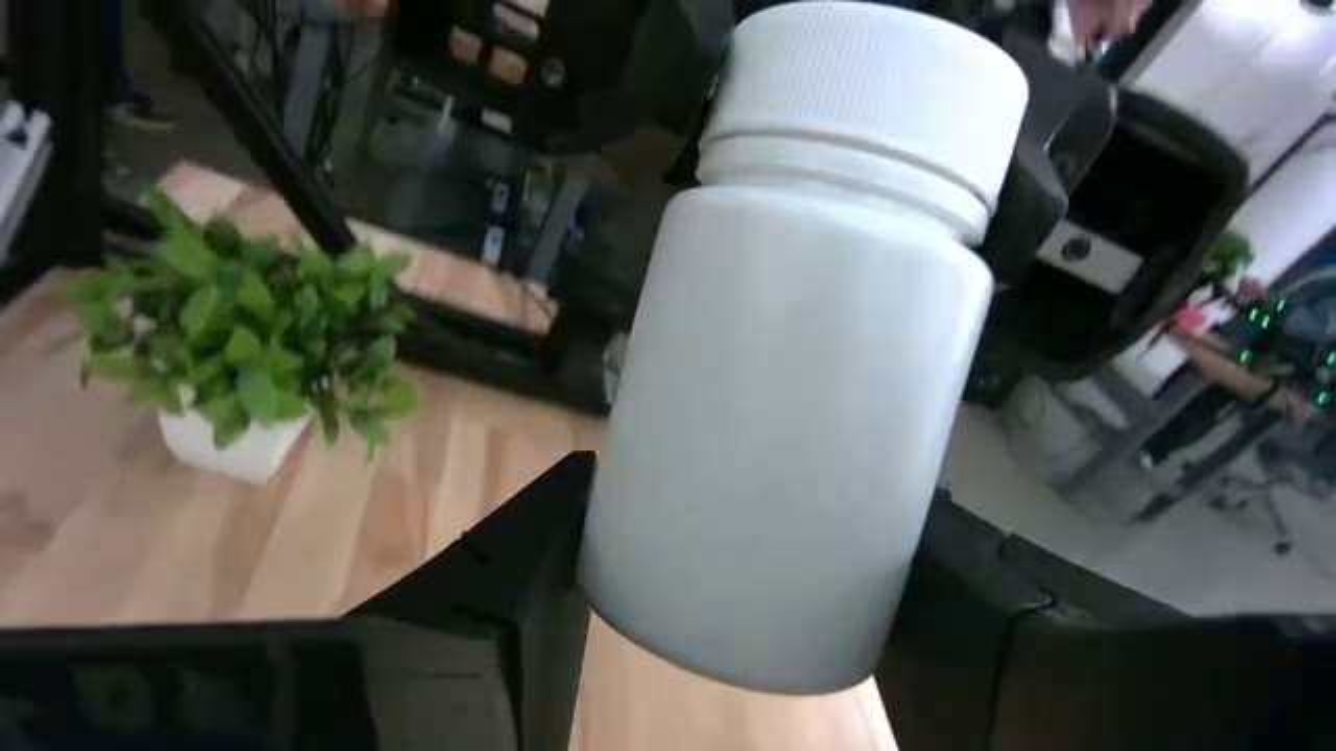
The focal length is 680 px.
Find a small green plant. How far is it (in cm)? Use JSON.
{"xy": [243, 326], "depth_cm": 31.4}
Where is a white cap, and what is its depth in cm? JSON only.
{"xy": [865, 74], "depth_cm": 7.1}
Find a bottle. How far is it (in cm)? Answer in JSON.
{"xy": [819, 293], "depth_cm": 7.0}
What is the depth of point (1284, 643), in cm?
3.7
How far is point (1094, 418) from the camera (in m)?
3.16
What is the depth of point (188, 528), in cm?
35.8
